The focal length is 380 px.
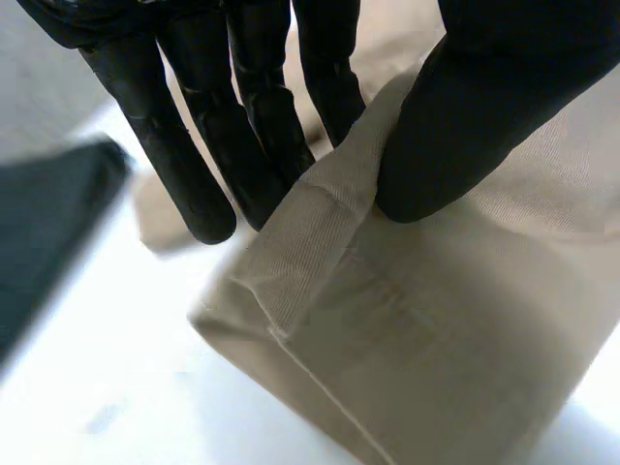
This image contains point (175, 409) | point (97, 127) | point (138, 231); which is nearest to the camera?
point (175, 409)

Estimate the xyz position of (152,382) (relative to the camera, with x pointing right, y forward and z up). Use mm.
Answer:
(-86, 204, -79)

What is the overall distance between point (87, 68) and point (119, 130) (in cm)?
21.0

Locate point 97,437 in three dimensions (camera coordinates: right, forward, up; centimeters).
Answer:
(-11.2, 19.8, -10.6)

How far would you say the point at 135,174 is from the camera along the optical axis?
1.208ft

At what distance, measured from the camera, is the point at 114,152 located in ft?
1.160

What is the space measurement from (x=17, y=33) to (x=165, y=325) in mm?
575

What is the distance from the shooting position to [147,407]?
19.8cm

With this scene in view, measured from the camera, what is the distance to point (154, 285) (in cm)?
25.0

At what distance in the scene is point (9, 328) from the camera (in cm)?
27.7

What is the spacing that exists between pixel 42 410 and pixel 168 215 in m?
0.147

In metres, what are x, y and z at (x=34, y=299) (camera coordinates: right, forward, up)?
(-0.204, 0.277, -0.047)

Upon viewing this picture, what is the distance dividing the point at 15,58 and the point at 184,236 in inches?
20.18

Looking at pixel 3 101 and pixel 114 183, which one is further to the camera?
pixel 3 101

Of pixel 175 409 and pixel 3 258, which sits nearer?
pixel 175 409

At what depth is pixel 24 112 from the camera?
580 millimetres

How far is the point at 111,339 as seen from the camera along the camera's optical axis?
0.775 feet

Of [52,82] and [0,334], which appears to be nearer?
[0,334]

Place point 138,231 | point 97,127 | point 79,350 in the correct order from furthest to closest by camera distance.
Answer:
1. point 97,127
2. point 138,231
3. point 79,350

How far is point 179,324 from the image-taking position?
0.729ft

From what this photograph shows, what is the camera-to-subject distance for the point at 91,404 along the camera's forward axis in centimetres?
21.1

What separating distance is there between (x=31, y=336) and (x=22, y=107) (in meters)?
0.479

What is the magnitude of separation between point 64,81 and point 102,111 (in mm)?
70
